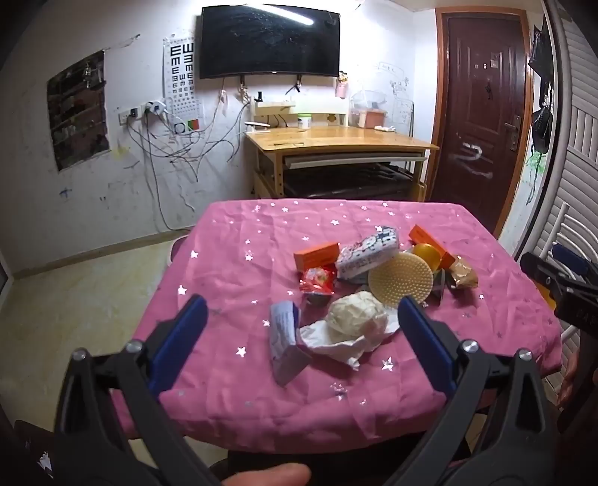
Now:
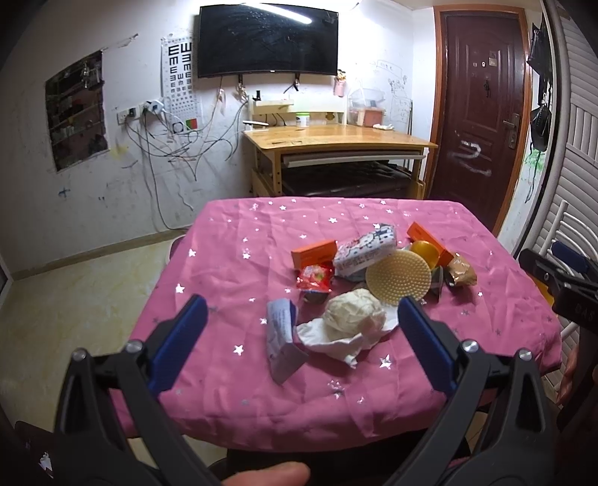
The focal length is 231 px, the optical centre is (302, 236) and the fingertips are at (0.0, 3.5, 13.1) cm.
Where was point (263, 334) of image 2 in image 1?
[266, 336]
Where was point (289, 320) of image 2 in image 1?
[292, 322]
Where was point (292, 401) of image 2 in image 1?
[295, 403]
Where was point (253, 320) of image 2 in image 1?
[256, 322]
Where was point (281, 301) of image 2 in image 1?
[285, 303]
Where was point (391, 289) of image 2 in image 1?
[393, 291]
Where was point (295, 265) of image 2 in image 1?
[297, 268]
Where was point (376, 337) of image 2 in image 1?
[378, 339]
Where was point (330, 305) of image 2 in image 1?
[333, 308]
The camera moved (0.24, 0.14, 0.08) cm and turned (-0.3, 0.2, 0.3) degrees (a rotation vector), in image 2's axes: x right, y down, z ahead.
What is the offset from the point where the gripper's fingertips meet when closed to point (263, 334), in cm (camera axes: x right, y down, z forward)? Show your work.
Match in image 1: (266, 336)
Lens distortion: small
With the camera's turn undone = (266, 336) rotated by (0.3, -0.2, -0.3) degrees = (266, 335)
Disparity in x = 266 - 263 = 3 px, too small to triangulate
Depth by eye ≈ 20.7 cm
Right of the camera ≈ -3.8 cm
Down from the camera ≈ 9.5 cm
Offset = (right, down, depth) - fingertips = (-3.8, 9.5, 20.7) - (0.0, 3.5, 13.1) = (-3.8, 6.0, 7.6) cm
Between the fingers? no
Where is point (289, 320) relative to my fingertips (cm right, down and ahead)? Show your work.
Match in image 1: (292, 322)
Lens distortion: small
With the camera's turn undone = (292, 322) rotated by (0.3, -0.2, -0.3) degrees = (292, 321)
Disparity in x = 292 - 289 = 3 px, too small to triangulate
Depth by eye ≈ 18.0 cm
Right of the camera ≈ -1.1 cm
Down from the camera ≈ 6.9 cm
Offset = (right, down, depth) - fingertips = (-1.1, 6.9, 18.0) - (0.0, 3.5, 13.1) = (-1.1, 3.4, 4.9) cm
Between the fingers? no
